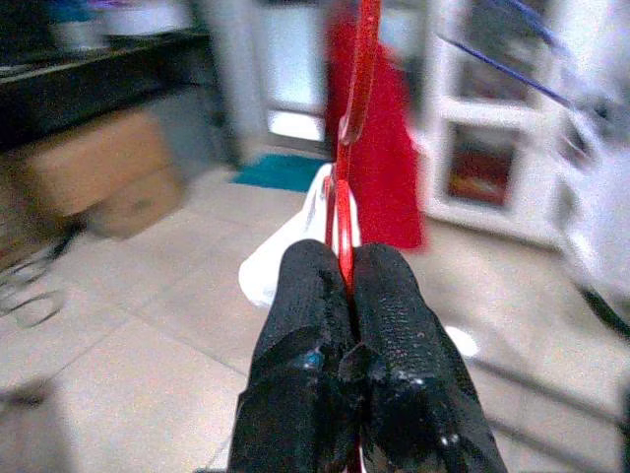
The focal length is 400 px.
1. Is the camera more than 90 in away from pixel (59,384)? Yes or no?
No.
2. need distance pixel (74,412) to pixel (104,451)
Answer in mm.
Approx. 150 mm.
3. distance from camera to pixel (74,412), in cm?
Approx. 95.3 cm.
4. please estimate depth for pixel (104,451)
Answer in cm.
Approx. 87.2 cm.
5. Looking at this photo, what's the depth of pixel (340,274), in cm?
Approx. 7.9 cm.
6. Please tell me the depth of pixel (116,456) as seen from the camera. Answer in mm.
Approx. 860 mm.
